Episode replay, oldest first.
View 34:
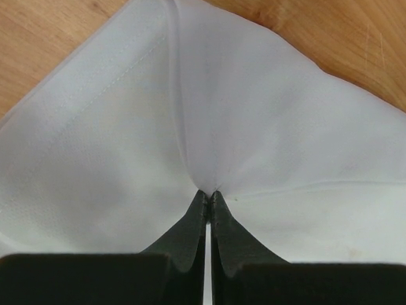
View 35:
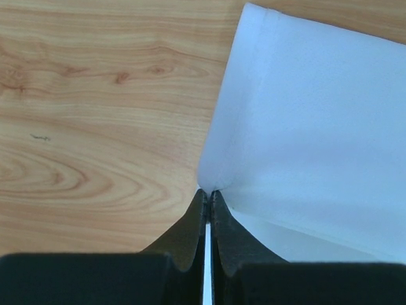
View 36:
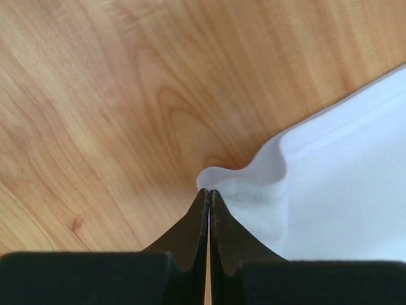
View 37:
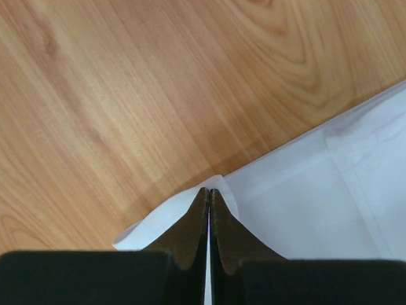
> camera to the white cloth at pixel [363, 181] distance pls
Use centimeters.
18.2
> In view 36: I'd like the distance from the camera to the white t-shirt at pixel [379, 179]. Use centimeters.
18.2
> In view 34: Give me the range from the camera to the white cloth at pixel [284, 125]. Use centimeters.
15.5
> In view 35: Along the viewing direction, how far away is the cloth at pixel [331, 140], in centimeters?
16.0
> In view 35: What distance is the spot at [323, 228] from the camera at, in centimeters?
17.2
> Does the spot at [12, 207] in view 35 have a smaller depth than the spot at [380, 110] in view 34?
no
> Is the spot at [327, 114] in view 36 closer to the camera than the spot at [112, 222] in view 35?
yes
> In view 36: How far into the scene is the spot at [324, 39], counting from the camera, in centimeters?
15.2
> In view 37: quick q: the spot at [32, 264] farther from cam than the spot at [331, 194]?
no
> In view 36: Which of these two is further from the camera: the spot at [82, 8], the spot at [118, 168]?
spot at [118, 168]
